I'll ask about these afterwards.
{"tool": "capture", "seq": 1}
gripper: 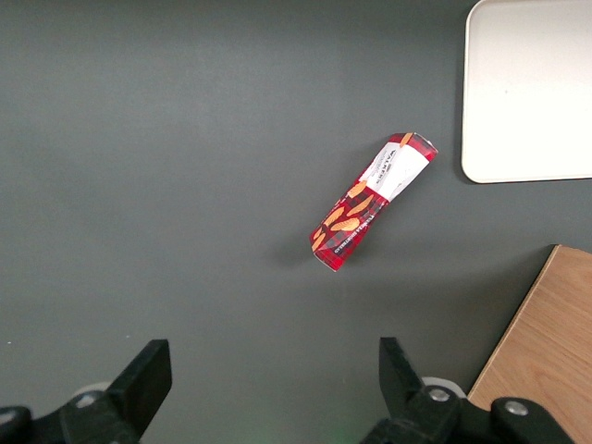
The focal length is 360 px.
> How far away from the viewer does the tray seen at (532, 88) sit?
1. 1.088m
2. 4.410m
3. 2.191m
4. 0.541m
4
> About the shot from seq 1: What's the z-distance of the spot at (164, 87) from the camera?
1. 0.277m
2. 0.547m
2
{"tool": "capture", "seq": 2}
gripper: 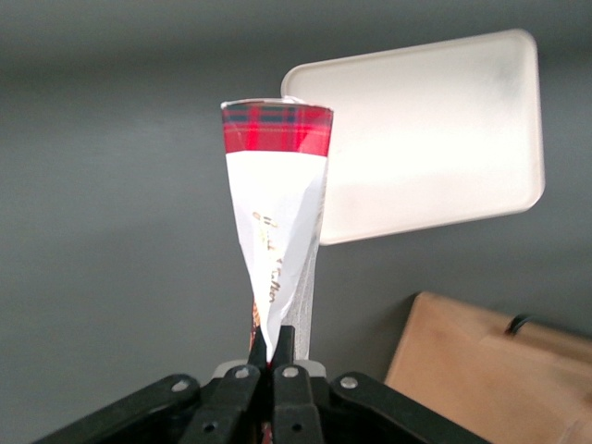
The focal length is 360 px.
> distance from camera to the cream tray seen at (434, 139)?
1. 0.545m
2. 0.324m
1
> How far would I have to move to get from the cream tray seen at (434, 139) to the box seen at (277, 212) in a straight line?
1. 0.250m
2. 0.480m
2
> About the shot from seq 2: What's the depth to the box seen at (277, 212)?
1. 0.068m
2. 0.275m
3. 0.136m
3
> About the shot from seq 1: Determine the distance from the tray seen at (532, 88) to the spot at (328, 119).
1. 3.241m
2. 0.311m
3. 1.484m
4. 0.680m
2
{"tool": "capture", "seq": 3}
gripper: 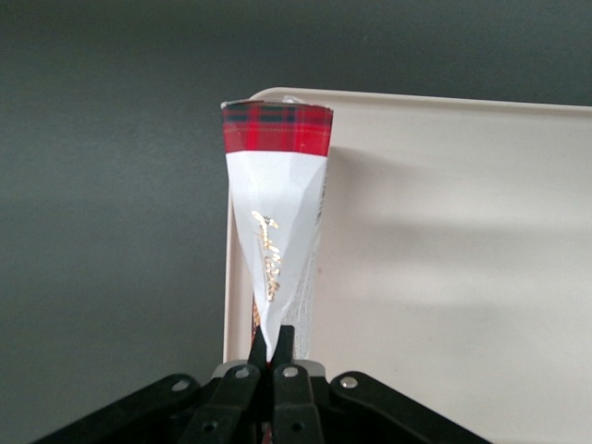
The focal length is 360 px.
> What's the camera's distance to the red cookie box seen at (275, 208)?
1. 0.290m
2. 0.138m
2
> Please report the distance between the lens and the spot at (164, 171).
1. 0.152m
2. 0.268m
2
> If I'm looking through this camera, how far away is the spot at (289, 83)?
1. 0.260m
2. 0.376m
1
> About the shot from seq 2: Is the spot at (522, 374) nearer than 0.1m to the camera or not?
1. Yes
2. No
2
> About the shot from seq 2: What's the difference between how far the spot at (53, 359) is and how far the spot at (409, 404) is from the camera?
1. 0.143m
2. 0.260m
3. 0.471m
3
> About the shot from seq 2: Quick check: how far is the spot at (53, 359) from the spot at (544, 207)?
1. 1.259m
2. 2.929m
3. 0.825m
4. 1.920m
3
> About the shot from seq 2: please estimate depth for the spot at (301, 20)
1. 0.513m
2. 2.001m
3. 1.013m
1
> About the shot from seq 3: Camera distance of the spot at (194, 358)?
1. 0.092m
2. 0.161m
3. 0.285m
3
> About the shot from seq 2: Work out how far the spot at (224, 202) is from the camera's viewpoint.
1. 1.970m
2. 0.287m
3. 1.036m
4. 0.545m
4
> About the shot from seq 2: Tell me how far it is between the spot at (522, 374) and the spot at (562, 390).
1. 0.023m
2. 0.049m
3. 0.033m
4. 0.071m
3
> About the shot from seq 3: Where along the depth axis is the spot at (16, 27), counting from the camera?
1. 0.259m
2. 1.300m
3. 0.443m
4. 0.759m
1
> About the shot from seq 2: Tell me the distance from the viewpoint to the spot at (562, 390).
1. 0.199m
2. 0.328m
2
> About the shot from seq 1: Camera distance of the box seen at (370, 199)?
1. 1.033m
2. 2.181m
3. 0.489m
3
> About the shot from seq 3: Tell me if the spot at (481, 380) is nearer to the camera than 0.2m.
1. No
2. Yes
1
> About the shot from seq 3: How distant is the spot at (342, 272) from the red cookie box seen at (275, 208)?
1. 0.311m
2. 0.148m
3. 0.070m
2
